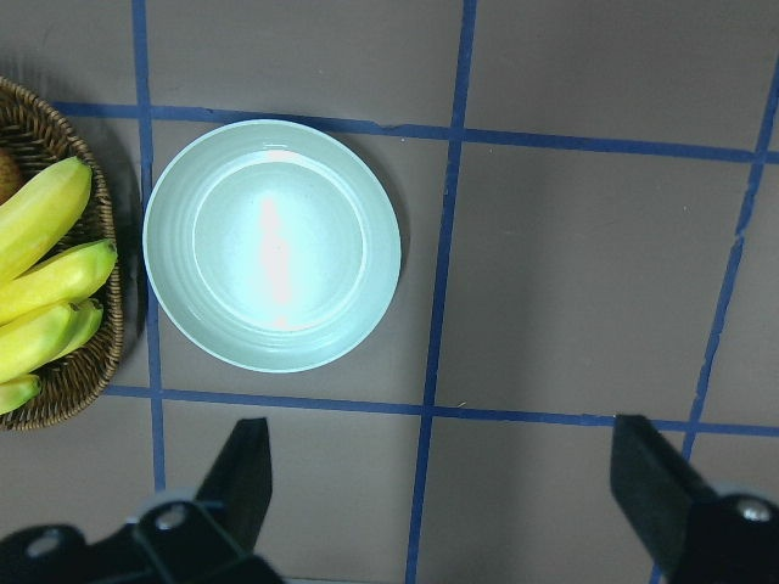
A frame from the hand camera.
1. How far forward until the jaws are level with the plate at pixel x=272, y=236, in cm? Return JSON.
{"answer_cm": 30.1}
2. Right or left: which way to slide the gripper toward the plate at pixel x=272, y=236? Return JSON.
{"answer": "left"}
